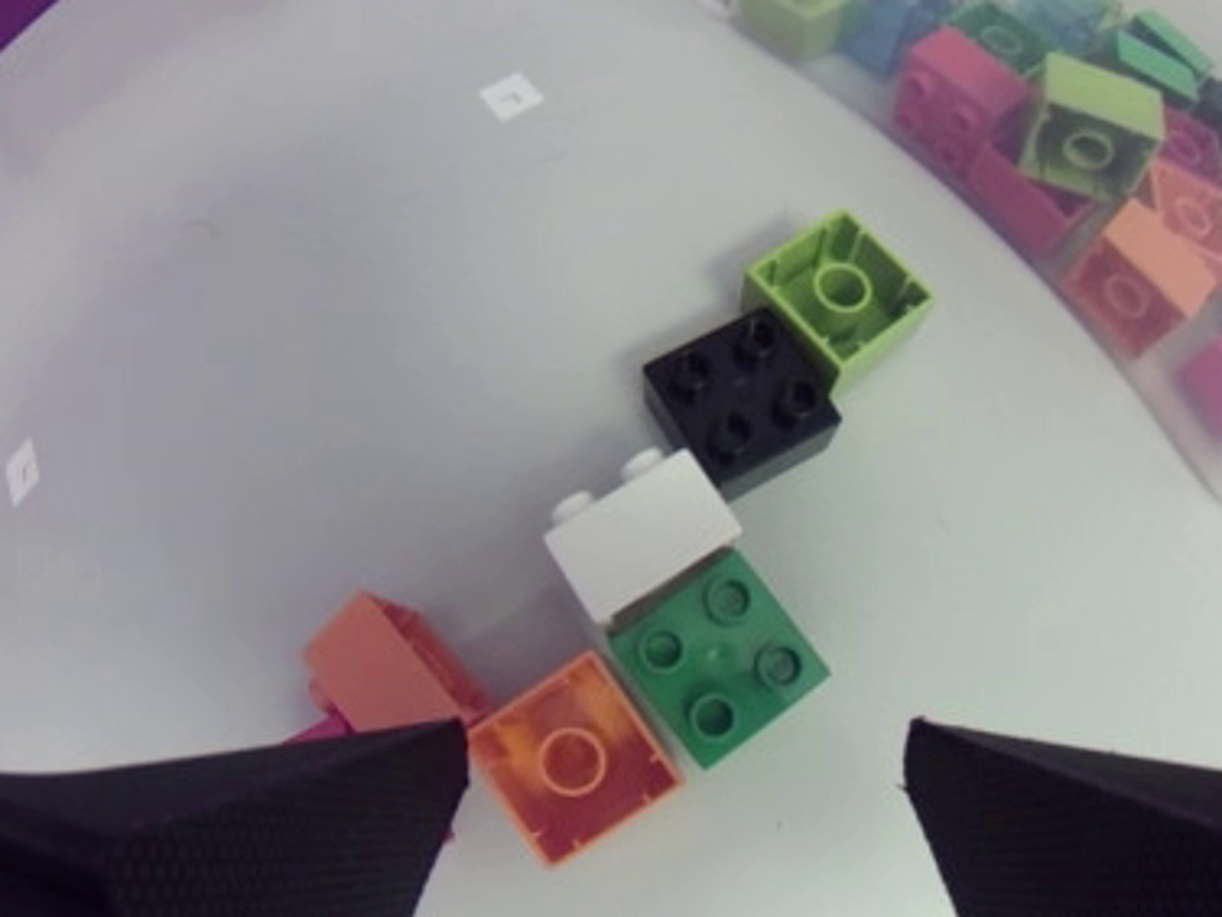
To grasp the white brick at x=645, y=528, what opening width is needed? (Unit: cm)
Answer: 1.9 cm
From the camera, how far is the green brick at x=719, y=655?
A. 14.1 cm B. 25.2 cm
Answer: A
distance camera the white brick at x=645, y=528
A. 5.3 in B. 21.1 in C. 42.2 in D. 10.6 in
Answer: A
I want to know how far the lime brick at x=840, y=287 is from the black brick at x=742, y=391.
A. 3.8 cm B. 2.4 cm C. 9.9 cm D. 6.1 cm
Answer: A
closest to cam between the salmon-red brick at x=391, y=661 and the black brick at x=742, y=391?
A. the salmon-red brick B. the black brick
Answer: A
